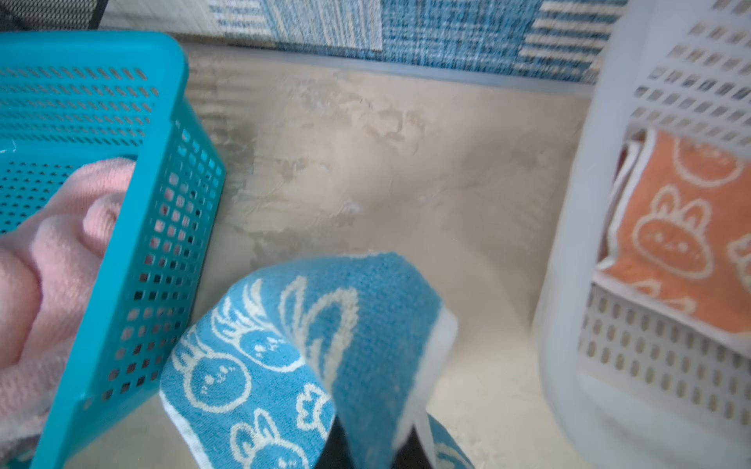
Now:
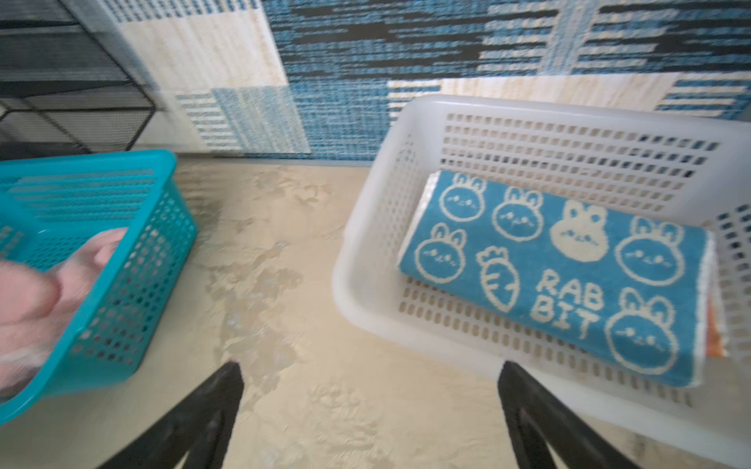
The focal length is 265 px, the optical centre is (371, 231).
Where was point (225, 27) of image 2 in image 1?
out of view
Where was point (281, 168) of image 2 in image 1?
[340, 76]
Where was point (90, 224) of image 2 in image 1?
[68, 147]
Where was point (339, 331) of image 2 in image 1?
[453, 352]
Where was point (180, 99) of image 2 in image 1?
out of view
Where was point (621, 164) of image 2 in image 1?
out of view
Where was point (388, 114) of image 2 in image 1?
out of view
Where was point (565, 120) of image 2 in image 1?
out of view
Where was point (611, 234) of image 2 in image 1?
out of view
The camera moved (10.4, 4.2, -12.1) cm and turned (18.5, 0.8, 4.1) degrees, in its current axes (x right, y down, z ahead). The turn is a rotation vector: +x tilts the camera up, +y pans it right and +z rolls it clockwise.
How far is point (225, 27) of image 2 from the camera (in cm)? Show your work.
Match in image 1: out of view, so can't triangulate
Depth by eye ≈ 32.9 cm
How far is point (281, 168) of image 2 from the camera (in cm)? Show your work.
Match in image 1: (340, 76)
Lens distortion: small, but non-square pixels can throw off triangulation
Depth by eye ≈ 43.6 cm
